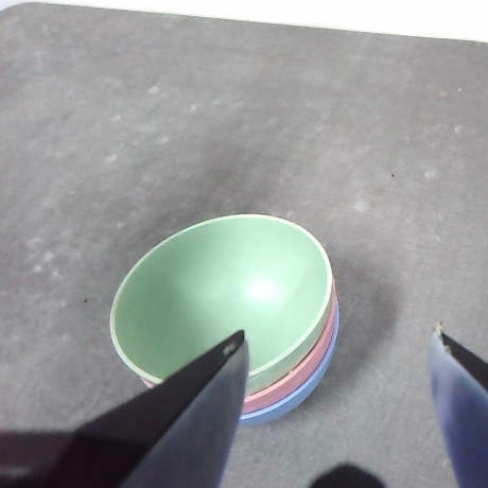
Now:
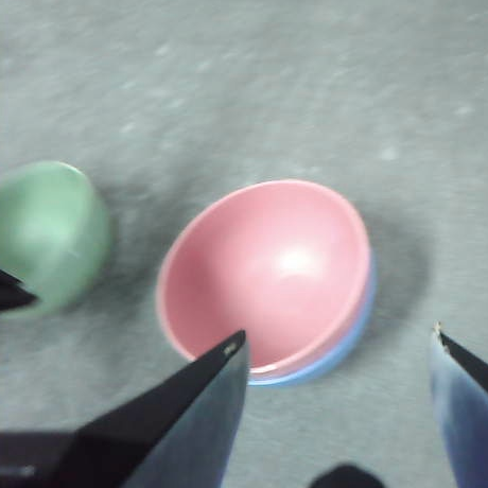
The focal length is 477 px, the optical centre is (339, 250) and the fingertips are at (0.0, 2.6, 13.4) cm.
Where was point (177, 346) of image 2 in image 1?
[137, 371]
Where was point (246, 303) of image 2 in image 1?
[208, 328]
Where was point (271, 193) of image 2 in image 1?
[243, 224]
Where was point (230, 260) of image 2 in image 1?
[196, 284]
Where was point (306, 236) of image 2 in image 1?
[273, 266]
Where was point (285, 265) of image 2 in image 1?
[251, 292]
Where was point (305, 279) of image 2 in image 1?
[269, 306]
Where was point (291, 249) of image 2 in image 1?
[258, 277]
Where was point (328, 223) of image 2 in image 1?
[296, 255]
